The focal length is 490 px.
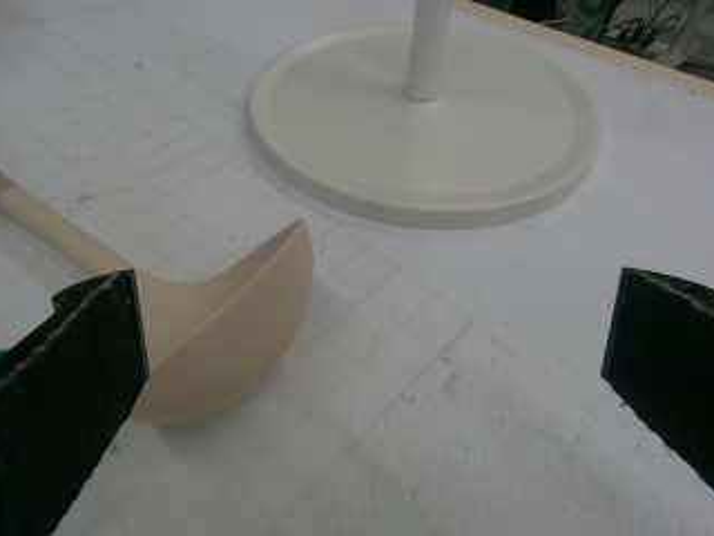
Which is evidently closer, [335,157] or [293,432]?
[293,432]

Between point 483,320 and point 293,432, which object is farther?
point 483,320

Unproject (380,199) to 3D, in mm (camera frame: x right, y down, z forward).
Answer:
(10, -32, 229)

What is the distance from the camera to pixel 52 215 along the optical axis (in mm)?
216

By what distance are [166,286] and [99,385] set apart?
13.0 centimetres

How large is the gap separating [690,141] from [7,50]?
46.6 cm

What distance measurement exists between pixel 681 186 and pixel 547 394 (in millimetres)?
160

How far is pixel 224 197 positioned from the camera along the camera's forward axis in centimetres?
24.1

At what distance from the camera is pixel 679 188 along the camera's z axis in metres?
0.263

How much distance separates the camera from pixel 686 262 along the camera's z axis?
0.226 metres

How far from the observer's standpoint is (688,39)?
5.495 feet

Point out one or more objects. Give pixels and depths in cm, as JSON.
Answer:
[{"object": "ladle bowl", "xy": [230, 324], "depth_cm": 13.1}]

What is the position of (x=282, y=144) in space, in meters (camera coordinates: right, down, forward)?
(-0.040, -0.066, 0.256)

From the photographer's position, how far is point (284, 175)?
0.251m

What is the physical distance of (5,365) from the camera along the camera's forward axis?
0.058m

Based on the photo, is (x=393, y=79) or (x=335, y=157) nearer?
(x=335, y=157)

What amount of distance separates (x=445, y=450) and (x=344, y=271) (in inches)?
3.31

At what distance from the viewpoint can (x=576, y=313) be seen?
0.202 m
